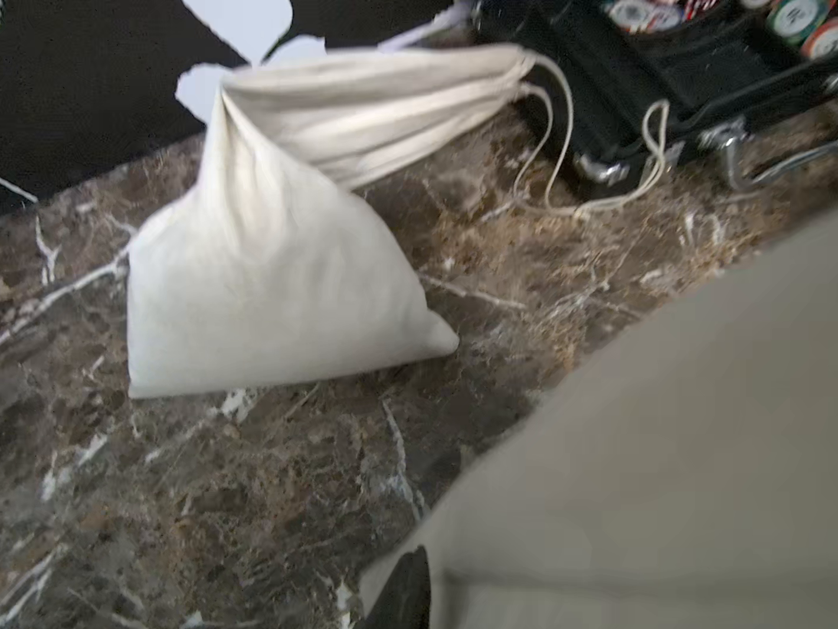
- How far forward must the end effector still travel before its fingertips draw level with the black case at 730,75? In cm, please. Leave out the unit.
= 31.1
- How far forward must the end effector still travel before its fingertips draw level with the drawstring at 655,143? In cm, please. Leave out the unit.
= 22.5
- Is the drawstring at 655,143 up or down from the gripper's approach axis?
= up
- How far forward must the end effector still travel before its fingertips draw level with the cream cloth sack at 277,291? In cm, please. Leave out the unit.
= 10.0
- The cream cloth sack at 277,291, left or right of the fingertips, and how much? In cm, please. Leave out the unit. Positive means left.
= +8.6
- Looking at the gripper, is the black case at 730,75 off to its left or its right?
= right
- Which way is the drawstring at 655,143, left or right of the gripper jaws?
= right
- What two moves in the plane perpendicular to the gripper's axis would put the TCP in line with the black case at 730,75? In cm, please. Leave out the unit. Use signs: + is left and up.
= -20.2, +12.4
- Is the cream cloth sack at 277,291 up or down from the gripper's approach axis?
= up
